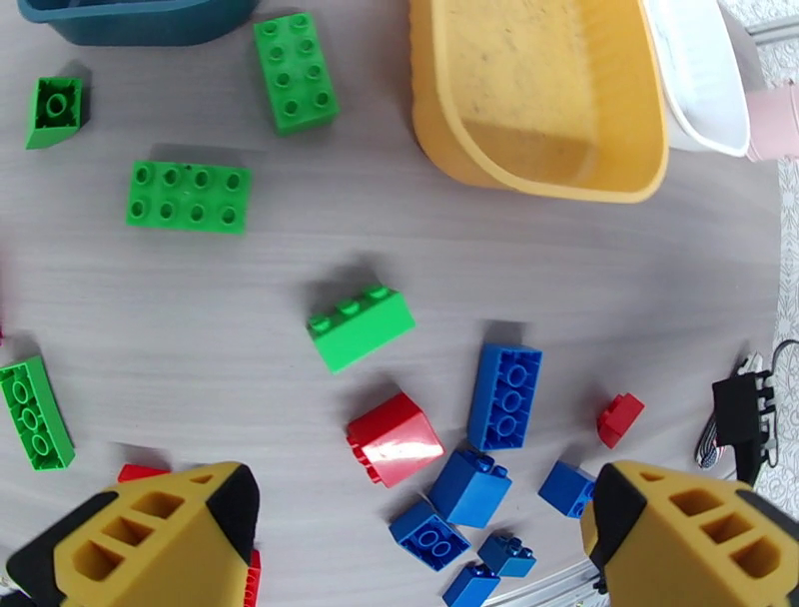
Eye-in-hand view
- After a horizontal flip of this frame, like a selfie preview, where would the yellow tub seen at 539,100 appear: right or left?
A: right
B: left
- B
- Would lifting the yellow tub seen at 539,100 straight up in the picture leave it on the left side of the image?
A: no
B: yes
- A
- Suppose the camera were aimed squarely at the green block seen at 287,41. Which way, right or left, should it pan to center the blue lego seen at 505,384?
A: right
B: left
- A
- A scanner reads this picture one horizontal line at a time, beginning with the top line. Which of the red plastic cube brick seen at 393,439 or the green block seen at 287,41 does it reach first?
A: the green block
B: the red plastic cube brick
- A
- Listing them right to left as the camera sees them, which should I name first, the blue lego seen at 505,384 or the green block seen at 287,41?
A: the blue lego
B: the green block
- A
